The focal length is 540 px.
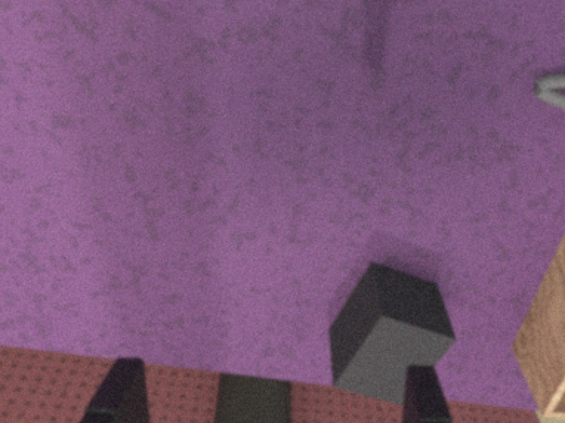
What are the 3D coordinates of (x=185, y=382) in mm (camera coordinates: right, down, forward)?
(-114, 201, 636)

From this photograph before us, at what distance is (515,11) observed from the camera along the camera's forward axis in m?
0.21

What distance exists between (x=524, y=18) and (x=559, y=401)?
7.40 inches

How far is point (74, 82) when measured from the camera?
8.88 inches

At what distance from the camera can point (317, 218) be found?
25.9 cm

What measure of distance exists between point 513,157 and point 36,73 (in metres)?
0.20

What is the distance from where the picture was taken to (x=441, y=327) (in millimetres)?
249

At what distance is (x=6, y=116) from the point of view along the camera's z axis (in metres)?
0.23

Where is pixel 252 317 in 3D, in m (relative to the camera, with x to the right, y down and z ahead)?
(-0.016, 0.057, 0.293)

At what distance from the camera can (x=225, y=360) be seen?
12.27 inches

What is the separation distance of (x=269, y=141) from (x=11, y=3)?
108 millimetres

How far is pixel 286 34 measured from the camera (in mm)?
214

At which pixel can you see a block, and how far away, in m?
(388,333), 0.244 m

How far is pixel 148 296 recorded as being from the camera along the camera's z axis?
28.6cm
